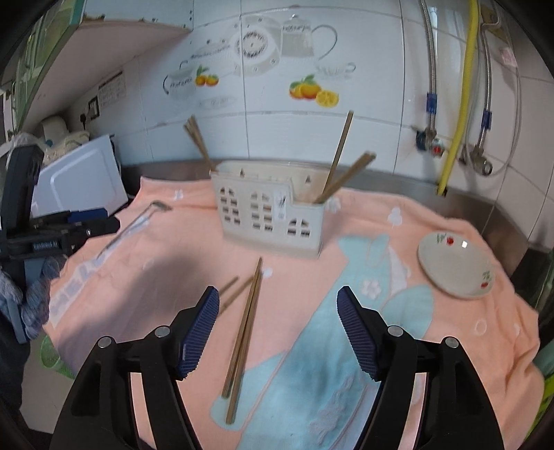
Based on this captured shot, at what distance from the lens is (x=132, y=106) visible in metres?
0.446

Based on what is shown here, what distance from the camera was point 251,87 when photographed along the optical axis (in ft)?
1.214

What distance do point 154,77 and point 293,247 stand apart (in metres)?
0.567

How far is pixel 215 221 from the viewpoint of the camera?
18.51 inches

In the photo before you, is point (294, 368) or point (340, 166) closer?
point (294, 368)

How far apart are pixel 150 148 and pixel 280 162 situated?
1.343 feet

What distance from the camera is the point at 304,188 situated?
0.353 meters

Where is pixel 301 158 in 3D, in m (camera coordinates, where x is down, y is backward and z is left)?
(-0.169, -0.445, -0.055)

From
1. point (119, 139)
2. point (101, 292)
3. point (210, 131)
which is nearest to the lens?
point (101, 292)

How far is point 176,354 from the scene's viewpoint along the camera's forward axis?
0.208 feet

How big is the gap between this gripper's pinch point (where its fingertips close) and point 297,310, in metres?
0.177

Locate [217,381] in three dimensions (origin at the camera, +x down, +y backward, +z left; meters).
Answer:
(0.175, -0.204, 0.070)

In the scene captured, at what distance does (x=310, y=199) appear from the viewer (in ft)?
1.164

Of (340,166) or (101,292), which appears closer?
(101,292)

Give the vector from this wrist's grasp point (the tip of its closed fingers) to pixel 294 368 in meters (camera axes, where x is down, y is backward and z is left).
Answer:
(0.123, -0.091, -0.020)

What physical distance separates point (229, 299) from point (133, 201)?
51.7cm

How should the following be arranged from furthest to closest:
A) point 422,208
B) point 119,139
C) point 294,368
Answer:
point 119,139
point 422,208
point 294,368

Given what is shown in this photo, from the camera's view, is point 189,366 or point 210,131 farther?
point 210,131

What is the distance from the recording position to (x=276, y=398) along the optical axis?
0.189 m

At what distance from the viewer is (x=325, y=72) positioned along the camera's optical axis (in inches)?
12.40

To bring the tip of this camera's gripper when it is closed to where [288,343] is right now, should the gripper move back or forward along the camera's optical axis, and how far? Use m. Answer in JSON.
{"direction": "forward", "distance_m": 0.119}

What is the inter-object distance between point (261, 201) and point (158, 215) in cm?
32.5

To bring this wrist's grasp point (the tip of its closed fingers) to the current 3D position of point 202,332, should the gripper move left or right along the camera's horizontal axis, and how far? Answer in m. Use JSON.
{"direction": "left", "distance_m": 0.035}

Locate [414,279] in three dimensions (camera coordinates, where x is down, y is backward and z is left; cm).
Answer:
(7.8, -31.4, -24.5)

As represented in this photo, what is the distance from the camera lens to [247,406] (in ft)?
0.592

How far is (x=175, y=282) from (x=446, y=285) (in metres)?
0.469

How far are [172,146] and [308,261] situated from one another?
1.565 ft
